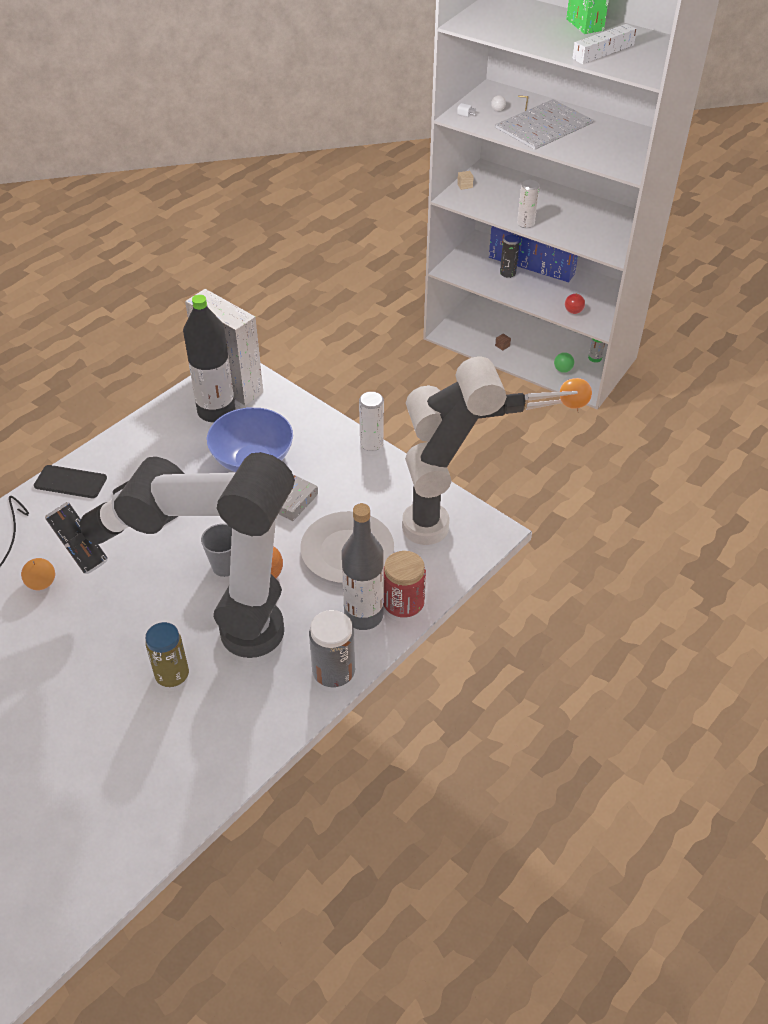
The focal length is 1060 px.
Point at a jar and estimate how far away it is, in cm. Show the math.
Location: (166, 654)
Edge pixels: (150, 659), (183, 649)
Size in the image = sqrt((183 - 150)**2 + (659 - 649)**2) = 34 px
Real size ~ 5.9 cm
Depth = focal length * real size / size in the image = 1060 * 5.9 / 34 = 183.9 cm
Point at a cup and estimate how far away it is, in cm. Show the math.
Location: (218, 548)
Edge pixels: (216, 524), (216, 574)
Size in the image = 574 - 524 = 50 px
Real size ~ 9.9 cm
Depth = focal length * real size / size in the image = 1060 * 9.9 / 50 = 209.9 cm
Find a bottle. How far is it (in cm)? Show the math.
Location: (208, 362)
Edge pixels: (188, 361), (227, 354)
Size in the image = sqrt((227 - 188)**2 + (361 - 354)**2) = 40 px
Real size ~ 8.6 cm
Depth = focal length * real size / size in the image = 1060 * 8.6 / 40 = 227.9 cm
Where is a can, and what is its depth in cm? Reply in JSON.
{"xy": [69, 530], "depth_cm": 196.4}
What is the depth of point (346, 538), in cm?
217.0
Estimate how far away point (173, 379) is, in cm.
351.5
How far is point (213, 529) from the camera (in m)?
2.086
